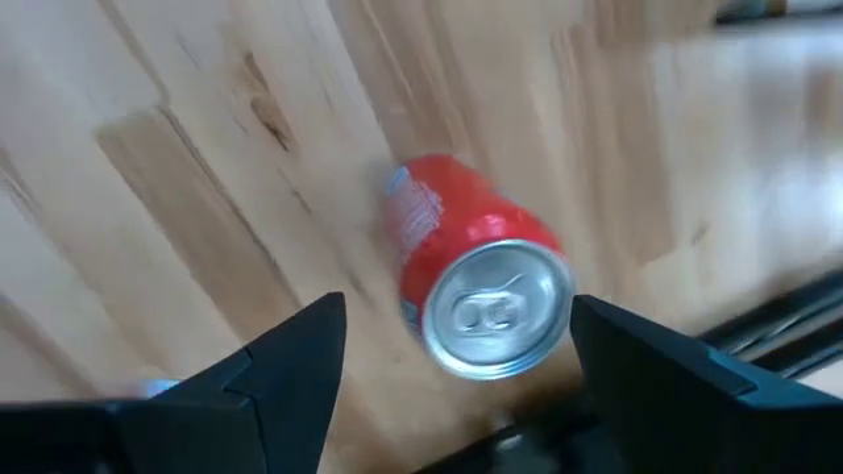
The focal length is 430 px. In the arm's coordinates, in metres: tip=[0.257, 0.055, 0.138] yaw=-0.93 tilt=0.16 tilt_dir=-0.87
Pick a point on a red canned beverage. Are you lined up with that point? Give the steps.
Red canned beverage: pixel (488, 278)
Spot straight below the gripper: (446, 265)
Error right in the image ~ 0.015 m
Error up in the image ~ -0.007 m
Image right, in the arm's axes = (cos(yaw), sin(yaw)) = (cos(-0.93), sin(-0.93)) = (0.598, -0.802)
Image up, in the arm's axes = (-sin(yaw), cos(yaw)) = (0.802, 0.598)
Move = error right * image right + error up * image up = 0.015 * (0.598, -0.802) + (-0.007) * (0.802, 0.598) = (0.003, -0.016) m
Target = tip + move = (0.257, 0.055) + (0.003, -0.016) = (0.260, 0.039) m
Length of the move = sqrt(0.003**2 + (-0.016)**2) = 0.016 m
Lined up (within 0.02 m)? 0.016 < 0.02, so yes
